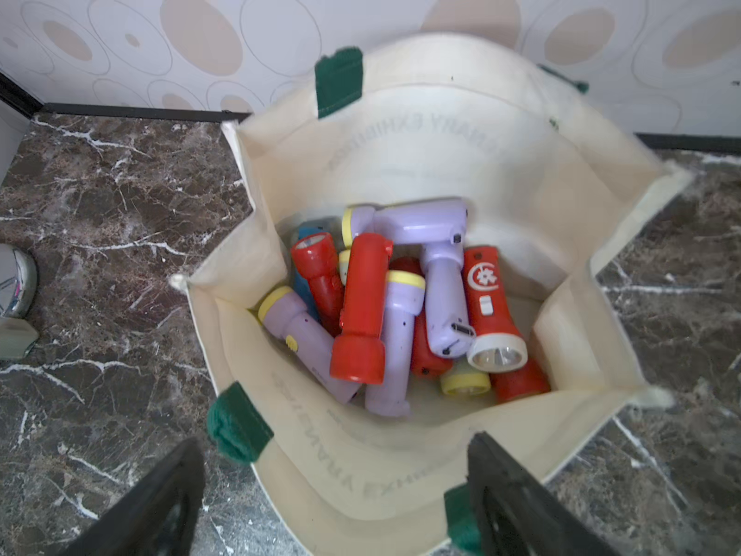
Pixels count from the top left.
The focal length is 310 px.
In this camera frame, is the bag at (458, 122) above or below where the gripper is pointing, i.e. should it move up or down?
For pointing at the bag, the required shift in the wrist image is up.
I need the approach-axis distance from the fingertips to the red flashlight at (359, 350). Give it in cm.
Along the tool axis, the red flashlight at (359, 350) sits beyond the tool tip by 13.3 centimetres.
Would you need to slide right to line up with the bag? Yes or no?
yes
How far should you strafe to line up with the red flashlight at (359, 350), in cm?
The lateral offset of the red flashlight at (359, 350) from the gripper fingertips is 1.8 centimetres to the right.
